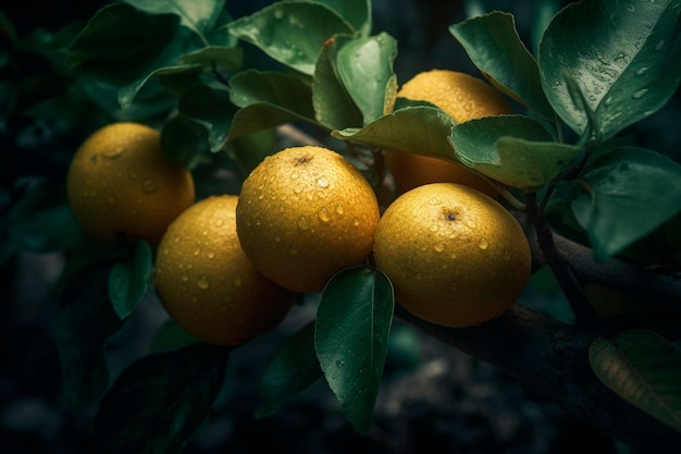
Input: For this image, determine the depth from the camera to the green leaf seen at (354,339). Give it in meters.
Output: approximately 0.494m
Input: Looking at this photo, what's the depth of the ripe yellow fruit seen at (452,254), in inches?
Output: approximately 18.7in
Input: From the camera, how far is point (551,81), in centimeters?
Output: approximately 49.4cm
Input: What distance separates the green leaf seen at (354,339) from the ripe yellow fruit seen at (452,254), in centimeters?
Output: approximately 6.4cm
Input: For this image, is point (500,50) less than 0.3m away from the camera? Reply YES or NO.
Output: NO
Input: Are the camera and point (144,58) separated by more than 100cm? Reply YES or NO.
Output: NO
